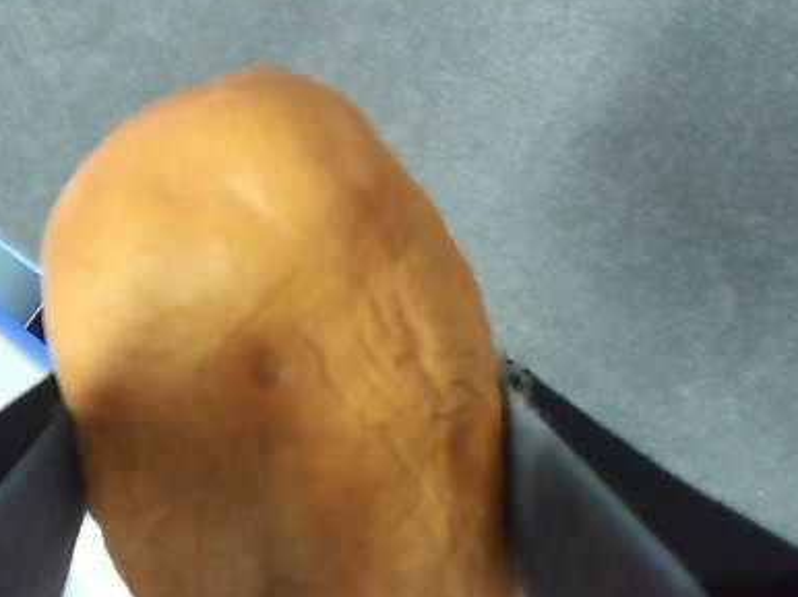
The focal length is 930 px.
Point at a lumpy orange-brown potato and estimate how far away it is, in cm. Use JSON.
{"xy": [275, 360], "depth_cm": 10.1}
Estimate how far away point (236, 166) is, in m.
0.105
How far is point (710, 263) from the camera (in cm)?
29.3
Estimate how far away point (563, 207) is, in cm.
30.3
